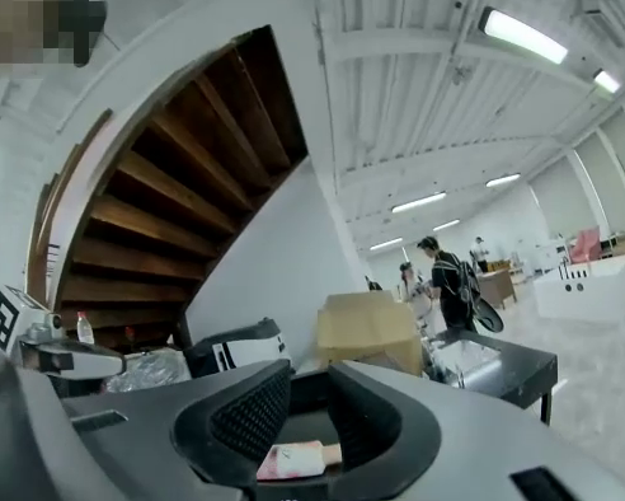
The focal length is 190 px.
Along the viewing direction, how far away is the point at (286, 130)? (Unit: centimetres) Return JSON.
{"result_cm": 153.8}
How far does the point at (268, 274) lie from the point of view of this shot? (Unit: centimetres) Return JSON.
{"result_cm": 173.0}
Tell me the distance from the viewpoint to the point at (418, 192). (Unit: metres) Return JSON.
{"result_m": 3.630}
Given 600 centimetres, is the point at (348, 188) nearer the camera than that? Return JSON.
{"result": true}
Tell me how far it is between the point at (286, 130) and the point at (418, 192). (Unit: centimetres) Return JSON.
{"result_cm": 320.6}
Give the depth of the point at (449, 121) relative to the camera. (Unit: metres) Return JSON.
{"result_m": 1.829}
